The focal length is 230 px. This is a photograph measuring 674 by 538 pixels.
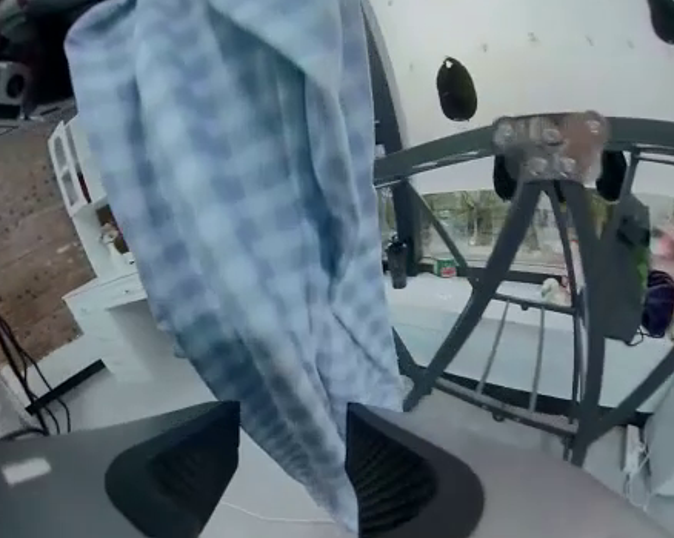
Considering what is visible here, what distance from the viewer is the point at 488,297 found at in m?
0.226

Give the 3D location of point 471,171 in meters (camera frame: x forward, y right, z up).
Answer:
(0.874, 0.547, 0.395)

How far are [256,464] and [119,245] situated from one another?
5.934 feet

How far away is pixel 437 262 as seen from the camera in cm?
84.1

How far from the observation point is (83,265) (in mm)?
1114

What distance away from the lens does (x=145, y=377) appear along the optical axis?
1160 millimetres

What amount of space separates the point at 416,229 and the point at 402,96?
1.892ft

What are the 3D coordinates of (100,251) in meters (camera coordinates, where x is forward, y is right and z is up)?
(1.248, -1.784, 0.186)

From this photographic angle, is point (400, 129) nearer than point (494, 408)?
No

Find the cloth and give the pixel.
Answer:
[251,200]

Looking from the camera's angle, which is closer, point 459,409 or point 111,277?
point 459,409

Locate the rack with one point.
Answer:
(513, 234)

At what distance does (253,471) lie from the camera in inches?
25.22

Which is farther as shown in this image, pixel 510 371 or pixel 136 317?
pixel 136 317

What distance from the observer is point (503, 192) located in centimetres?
81.6

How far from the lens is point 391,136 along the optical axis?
893 mm

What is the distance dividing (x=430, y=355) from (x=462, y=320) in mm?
748

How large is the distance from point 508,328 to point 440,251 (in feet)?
1.648

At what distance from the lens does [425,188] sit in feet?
3.313
